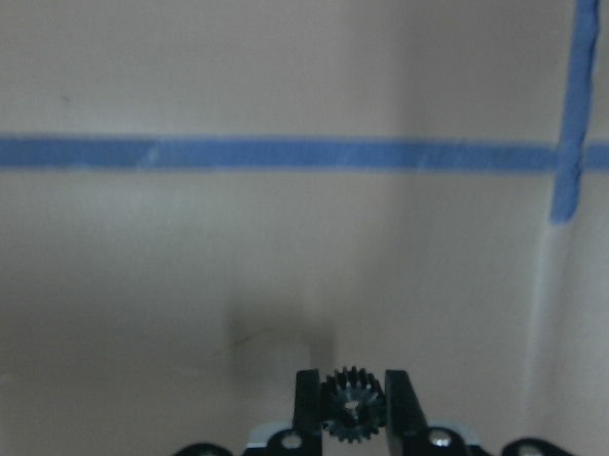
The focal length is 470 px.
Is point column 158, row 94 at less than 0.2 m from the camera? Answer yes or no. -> Yes
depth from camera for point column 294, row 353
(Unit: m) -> Around 0.167 m
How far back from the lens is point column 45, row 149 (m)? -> Around 0.148 m
